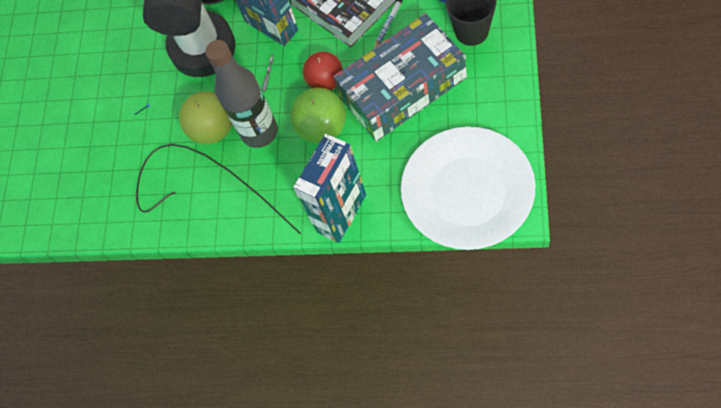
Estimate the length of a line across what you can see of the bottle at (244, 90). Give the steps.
Real size ≈ 5.7 cm
Endpoints: (220, 102), (258, 84)
Size in the image = √((258 − 220)² + (102 − 84)²) = 42 px
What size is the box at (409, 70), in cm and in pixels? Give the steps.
Real size ≈ 17.8 cm
Endpoints: (351, 111), (451, 41)
Size in the image = √((451 − 351)² + (111 − 41)²) = 122 px
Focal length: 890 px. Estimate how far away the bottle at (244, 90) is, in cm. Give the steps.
Depth = focal length × real size ÷ size in the image = 890 × 5.7 ÷ 42 = 120.8 cm
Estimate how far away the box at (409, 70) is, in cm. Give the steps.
Depth = focal length × real size ÷ size in the image = 890 × 17.8 ÷ 122 = 129.9 cm
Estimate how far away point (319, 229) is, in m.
1.255
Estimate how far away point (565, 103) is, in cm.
231.6
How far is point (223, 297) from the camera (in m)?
2.239
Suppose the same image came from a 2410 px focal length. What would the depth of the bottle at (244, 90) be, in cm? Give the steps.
Depth = focal length × real size ÷ size in the image = 2410 × 5.7 ÷ 42 = 327.1 cm
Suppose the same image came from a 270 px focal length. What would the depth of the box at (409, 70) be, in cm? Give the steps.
Depth = focal length × real size ÷ size in the image = 270 × 17.8 ÷ 122 = 39.4 cm
